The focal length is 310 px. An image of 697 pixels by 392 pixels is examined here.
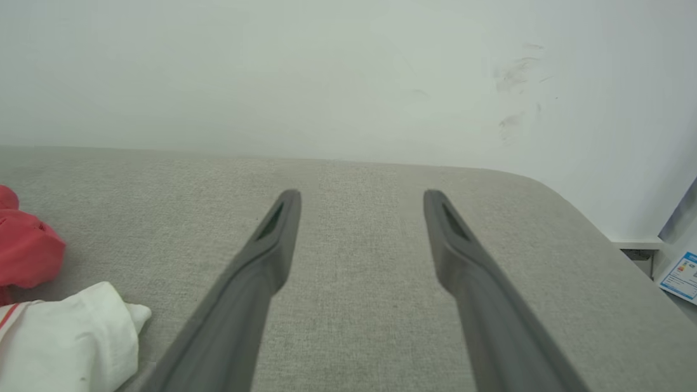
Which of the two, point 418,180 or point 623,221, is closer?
point 418,180

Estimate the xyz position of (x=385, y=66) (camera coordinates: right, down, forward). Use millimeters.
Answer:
(68, -239, 557)

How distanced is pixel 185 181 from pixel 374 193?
0.220 m

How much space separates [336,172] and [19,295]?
310 mm

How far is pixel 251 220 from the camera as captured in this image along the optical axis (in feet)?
0.994

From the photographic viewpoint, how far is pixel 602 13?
1.665 ft

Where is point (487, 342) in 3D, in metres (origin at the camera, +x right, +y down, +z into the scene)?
(0.028, 0.030, 0.063)

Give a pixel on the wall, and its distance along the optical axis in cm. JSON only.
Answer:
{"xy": [334, 50], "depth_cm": 54.3}

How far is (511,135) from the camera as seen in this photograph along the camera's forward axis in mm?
630

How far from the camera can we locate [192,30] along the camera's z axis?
525mm

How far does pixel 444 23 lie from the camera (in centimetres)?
51.9

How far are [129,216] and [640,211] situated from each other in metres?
1.049

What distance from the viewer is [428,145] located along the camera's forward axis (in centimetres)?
64.0

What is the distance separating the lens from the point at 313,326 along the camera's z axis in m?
0.216

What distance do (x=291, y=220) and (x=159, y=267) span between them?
20.7 cm

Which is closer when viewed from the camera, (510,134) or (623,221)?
(510,134)

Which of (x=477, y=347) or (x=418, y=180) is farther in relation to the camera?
(x=418, y=180)

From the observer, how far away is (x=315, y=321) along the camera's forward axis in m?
0.220
